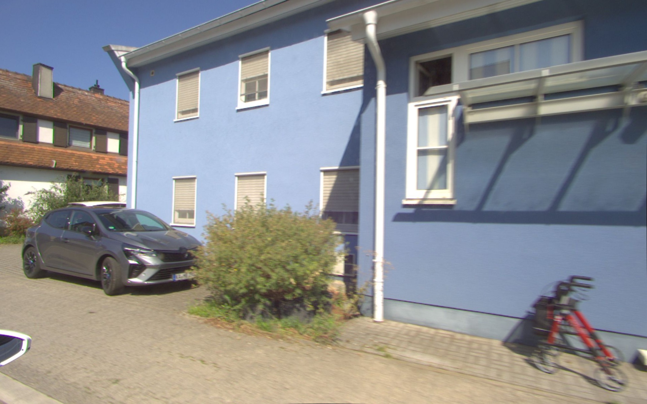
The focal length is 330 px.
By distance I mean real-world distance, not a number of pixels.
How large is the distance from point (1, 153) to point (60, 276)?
11.4 meters

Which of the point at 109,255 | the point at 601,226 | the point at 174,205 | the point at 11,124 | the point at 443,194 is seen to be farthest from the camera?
the point at 11,124

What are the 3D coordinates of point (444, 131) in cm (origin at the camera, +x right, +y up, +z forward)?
(158, 97, 436)

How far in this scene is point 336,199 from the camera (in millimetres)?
6638

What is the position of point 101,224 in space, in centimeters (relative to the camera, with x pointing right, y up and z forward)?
(-394, -28, 587)

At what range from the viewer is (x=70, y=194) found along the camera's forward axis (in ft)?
46.6

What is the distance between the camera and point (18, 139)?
14.6 m

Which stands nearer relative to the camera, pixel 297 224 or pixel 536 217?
pixel 536 217

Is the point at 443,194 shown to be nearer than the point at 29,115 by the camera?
Yes

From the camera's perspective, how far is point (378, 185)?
4.57 meters

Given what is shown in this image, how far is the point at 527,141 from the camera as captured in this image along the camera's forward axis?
372 centimetres

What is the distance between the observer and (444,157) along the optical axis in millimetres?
4355

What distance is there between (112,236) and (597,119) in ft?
22.6

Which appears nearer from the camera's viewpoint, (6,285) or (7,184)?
(6,285)

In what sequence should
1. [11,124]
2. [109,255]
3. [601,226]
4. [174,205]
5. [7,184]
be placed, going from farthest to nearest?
1. [11,124]
2. [7,184]
3. [174,205]
4. [109,255]
5. [601,226]

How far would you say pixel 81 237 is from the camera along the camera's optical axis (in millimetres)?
5881

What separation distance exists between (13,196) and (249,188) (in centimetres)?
1299

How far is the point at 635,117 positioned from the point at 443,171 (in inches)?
74.8

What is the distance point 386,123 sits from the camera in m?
4.53

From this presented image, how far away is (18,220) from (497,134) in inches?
661

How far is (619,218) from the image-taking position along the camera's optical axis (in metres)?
3.31

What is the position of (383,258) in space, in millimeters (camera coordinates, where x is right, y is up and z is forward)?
(782, -628, 4305)

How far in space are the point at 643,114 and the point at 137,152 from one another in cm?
1104
